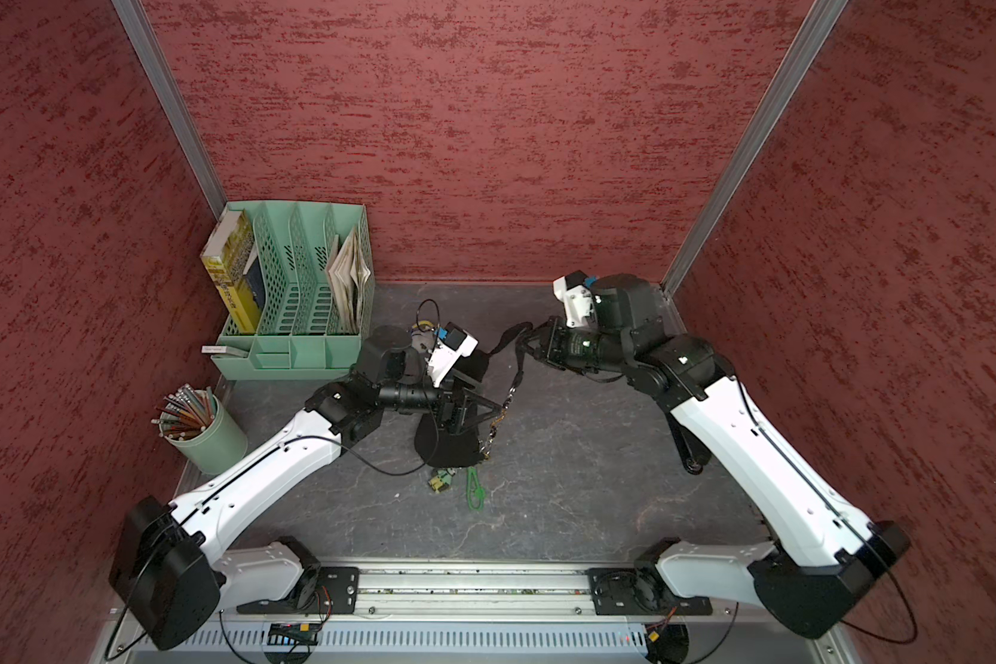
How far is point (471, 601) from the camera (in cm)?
74.9
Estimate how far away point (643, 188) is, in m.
1.034
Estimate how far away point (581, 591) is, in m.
0.766
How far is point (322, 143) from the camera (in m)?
0.941
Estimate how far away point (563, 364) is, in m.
0.613
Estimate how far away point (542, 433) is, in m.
0.955
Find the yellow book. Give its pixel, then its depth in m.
(227, 251), 0.934 m
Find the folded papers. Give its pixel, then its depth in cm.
(349, 271), 93.9 cm
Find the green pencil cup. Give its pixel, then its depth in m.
(196, 421), 0.839 m
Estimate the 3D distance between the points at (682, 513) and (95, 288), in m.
1.132
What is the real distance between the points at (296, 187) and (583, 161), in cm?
67.0
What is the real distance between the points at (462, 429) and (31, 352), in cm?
59.9
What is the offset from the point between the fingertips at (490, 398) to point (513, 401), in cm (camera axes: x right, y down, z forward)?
4.3, 1.1, 4.0
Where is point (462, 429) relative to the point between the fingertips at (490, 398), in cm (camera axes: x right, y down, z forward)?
-4.8, 3.3, -6.5
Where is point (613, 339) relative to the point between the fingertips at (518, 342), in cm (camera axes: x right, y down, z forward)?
9.7, -0.9, -14.6
